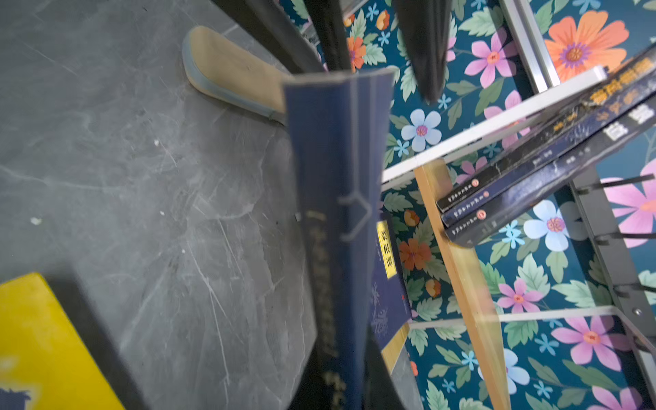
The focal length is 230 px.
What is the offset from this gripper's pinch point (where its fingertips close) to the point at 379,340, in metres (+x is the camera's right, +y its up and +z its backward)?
(0.054, -0.143, -0.239)

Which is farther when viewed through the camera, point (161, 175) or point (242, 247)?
point (242, 247)

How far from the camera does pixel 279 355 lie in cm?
27.9

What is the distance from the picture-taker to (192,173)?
0.26 m

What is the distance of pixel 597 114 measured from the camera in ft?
0.63

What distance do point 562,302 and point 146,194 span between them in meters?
0.65

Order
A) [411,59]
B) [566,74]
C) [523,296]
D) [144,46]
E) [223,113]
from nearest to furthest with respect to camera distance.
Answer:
[411,59] < [144,46] < [223,113] < [566,74] < [523,296]

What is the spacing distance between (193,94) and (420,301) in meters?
0.57

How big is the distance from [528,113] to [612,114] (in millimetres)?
60

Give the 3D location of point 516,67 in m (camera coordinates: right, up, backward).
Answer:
(0.322, 0.227, -0.429)

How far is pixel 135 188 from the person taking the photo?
211mm

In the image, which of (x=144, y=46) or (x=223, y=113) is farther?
(x=223, y=113)

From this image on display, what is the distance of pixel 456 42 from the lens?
18.79 inches

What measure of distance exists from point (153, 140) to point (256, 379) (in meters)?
0.26

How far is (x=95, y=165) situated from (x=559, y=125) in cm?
39.8

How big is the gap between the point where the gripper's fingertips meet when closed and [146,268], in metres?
0.20

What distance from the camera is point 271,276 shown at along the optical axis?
30.1 centimetres

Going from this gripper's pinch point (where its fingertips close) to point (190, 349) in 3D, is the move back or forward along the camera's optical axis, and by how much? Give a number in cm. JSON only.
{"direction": "forward", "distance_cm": 11.5}

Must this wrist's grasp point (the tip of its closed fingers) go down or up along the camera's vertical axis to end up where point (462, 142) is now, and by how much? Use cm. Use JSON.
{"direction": "up", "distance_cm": 10.2}

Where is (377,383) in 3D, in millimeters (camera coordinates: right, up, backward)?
(9, -47, -62)

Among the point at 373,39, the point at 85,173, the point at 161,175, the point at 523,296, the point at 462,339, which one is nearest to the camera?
the point at 85,173

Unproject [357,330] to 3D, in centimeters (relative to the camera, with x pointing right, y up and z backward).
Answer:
(0.3, -2.8, -5.1)

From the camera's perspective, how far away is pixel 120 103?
0.721 feet

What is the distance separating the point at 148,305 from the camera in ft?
0.64

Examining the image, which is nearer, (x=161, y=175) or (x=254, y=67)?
(x=161, y=175)

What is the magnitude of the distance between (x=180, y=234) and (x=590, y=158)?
0.38 m

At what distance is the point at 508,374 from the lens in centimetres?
47.4
